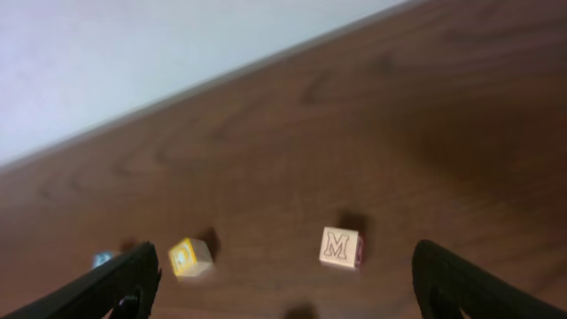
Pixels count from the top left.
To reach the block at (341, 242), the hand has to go right.
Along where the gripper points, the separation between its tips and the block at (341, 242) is 12 cm.
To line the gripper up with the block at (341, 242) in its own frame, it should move 5 cm to the right and 10 cm down.
